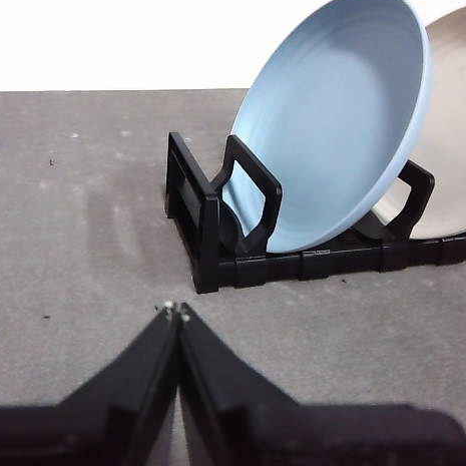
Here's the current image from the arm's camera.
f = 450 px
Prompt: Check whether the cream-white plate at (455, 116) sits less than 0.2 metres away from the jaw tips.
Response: No

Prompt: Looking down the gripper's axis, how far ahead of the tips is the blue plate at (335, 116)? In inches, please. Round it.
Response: 9 inches

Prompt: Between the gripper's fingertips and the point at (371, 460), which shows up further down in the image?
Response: The point at (371, 460)

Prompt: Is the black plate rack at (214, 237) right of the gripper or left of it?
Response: Right

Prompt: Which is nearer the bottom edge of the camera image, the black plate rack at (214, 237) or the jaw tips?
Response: The jaw tips

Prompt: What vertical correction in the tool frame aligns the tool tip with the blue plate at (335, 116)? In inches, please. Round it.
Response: 1 inch up

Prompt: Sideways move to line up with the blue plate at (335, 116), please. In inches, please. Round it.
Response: 5 inches right

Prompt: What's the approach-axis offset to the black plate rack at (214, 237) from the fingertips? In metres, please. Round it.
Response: 0.17 metres

